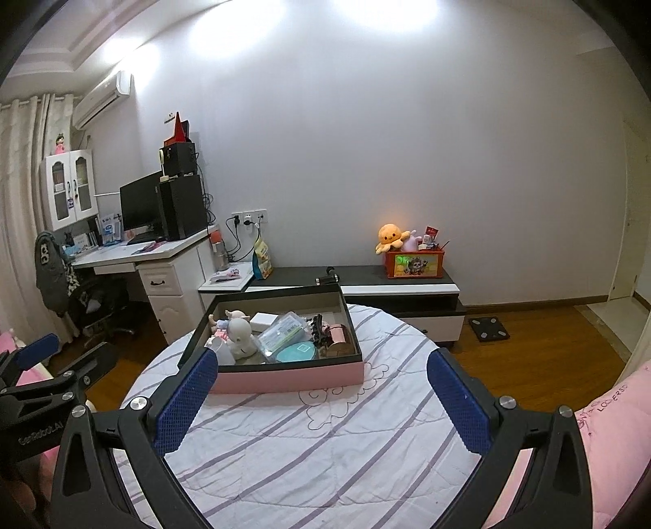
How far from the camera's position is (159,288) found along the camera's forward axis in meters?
1.213

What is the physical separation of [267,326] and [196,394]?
1.297 ft

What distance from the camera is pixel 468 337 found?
55.14 inches

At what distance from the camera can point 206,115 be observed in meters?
1.291

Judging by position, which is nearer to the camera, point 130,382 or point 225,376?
point 225,376

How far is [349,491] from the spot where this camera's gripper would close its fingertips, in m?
0.206

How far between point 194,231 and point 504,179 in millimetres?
2022

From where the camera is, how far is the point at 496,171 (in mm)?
1213

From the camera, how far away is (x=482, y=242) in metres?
1.416

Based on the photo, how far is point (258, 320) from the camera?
48.5 cm

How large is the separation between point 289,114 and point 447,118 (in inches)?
37.83

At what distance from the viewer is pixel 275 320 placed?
48.6 cm

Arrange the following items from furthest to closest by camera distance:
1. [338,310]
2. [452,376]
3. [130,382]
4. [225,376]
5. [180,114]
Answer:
1. [180,114]
2. [130,382]
3. [338,310]
4. [225,376]
5. [452,376]

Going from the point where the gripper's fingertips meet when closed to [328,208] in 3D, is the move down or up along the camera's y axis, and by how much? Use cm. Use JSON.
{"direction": "up", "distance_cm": 46.0}

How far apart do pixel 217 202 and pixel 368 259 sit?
1.073 meters

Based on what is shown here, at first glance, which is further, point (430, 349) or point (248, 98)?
point (248, 98)

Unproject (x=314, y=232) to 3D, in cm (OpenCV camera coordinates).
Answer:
(-4.0, -29.2, 154.4)

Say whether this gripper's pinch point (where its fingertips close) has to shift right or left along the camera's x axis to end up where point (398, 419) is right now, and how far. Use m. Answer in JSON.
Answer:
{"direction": "right", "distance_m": 0.101}

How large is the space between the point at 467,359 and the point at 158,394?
153.6 centimetres

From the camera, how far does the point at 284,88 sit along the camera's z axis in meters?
1.191

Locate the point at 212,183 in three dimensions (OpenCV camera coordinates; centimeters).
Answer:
(-71.9, -63.8, 148.5)

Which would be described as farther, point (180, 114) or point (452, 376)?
point (180, 114)

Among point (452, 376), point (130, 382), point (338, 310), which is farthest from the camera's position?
point (130, 382)

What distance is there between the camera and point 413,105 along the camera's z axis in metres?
1.145

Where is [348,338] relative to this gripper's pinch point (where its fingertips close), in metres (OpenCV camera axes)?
(0.042, 0.058, 0.262)

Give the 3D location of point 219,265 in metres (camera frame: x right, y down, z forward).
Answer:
(-0.668, -0.093, 1.568)

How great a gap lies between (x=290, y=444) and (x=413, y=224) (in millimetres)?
1432
